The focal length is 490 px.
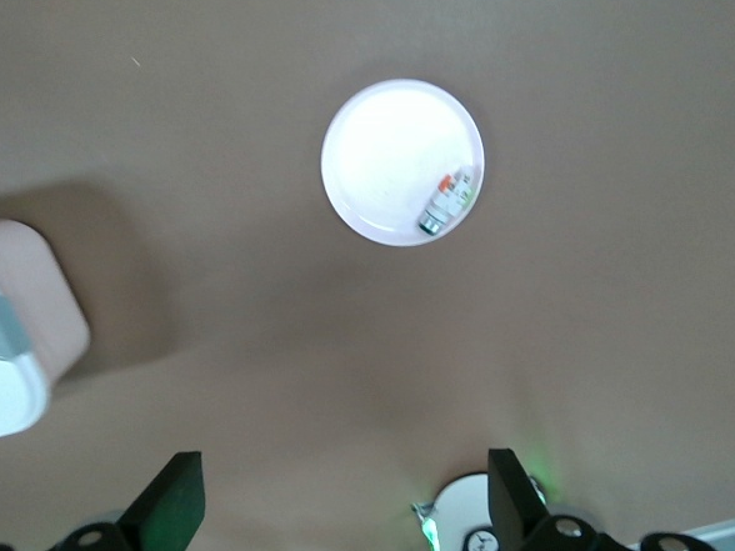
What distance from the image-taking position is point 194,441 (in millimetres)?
708

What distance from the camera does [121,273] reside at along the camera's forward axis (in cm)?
62.4

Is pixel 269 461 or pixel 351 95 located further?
pixel 269 461

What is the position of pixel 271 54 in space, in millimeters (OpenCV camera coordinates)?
(-104, -241, 531)

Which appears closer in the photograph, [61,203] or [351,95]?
[351,95]

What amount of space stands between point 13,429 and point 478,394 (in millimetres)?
554

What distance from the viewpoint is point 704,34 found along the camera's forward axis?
19.90 inches

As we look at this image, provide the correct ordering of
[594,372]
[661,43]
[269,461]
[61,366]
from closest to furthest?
[661,43] → [61,366] → [594,372] → [269,461]

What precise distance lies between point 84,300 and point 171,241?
152mm

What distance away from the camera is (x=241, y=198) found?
23.05 inches

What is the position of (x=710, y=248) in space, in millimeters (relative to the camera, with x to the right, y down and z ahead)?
(422, -34, 581)

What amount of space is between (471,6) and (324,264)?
0.33 metres

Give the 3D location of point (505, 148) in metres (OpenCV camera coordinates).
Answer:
(0.159, -0.146, 0.553)

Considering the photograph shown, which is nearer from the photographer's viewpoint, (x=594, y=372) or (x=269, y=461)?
(x=594, y=372)

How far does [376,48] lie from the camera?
525 mm

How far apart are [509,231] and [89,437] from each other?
66.5 cm

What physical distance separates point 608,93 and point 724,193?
190 millimetres

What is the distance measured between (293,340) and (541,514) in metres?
0.55

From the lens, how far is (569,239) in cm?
58.5

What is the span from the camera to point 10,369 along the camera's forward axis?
49.6cm

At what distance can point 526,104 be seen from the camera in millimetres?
537

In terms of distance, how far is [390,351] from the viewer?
2.119 feet

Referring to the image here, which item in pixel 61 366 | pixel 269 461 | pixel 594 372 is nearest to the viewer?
pixel 61 366
